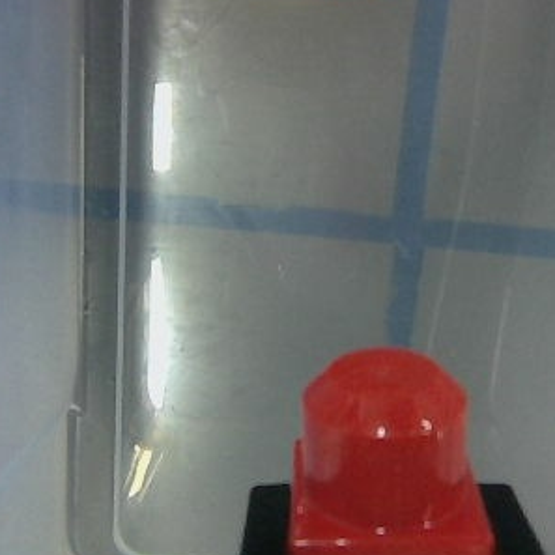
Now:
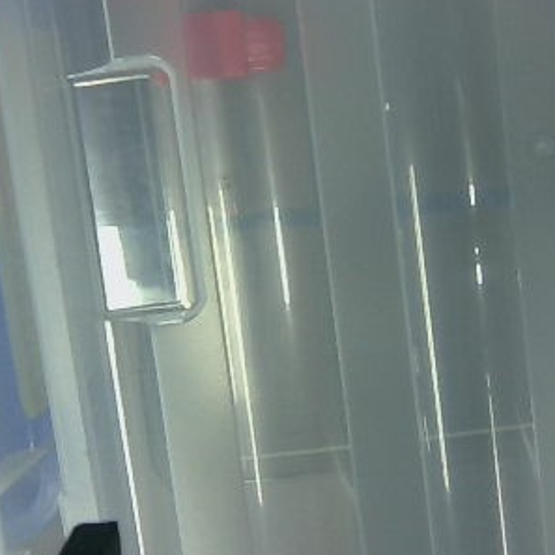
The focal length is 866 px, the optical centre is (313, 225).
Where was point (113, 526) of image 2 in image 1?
on the gripper
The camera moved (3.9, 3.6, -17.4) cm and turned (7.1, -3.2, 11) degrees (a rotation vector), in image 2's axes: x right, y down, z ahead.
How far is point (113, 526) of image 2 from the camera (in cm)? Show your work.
Same point in image 1: it moves with the camera, so can't triangulate
Estimated depth ≈ 14.3 cm
